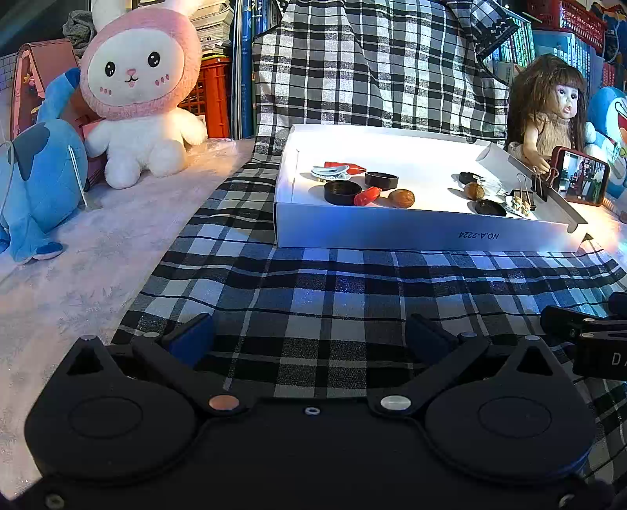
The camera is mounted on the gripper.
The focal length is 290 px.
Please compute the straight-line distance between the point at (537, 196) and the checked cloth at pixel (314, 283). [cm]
29.6

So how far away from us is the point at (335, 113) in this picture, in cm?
36.7

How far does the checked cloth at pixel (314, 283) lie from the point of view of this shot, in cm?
17.9

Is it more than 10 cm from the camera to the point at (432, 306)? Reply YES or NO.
YES

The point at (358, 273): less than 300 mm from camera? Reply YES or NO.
YES

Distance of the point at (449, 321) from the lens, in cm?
15.3

